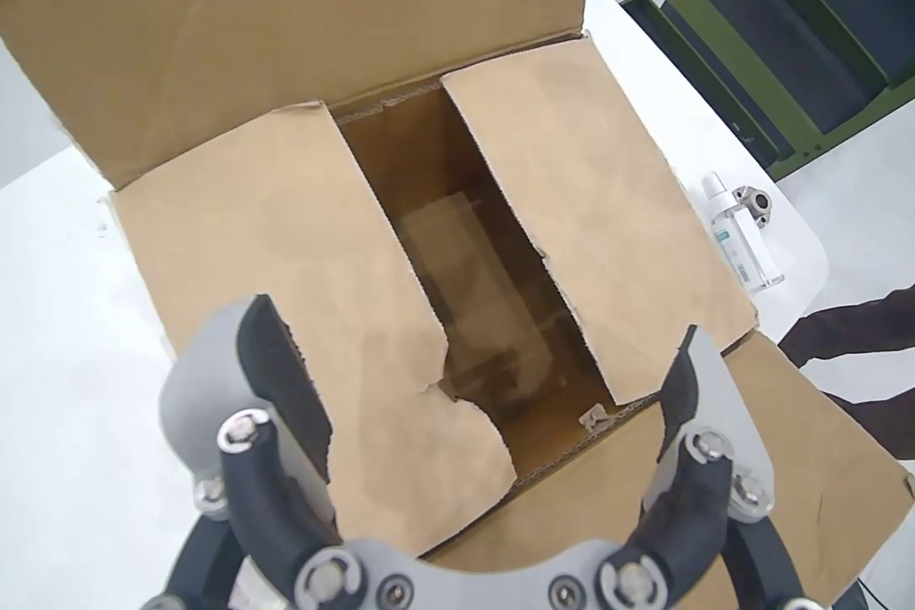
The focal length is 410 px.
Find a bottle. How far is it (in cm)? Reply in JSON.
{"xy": [734, 230], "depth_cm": 42.8}
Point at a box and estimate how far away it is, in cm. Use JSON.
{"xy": [336, 87], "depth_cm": 22.7}
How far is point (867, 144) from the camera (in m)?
1.49
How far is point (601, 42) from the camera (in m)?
0.49
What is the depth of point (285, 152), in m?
0.22
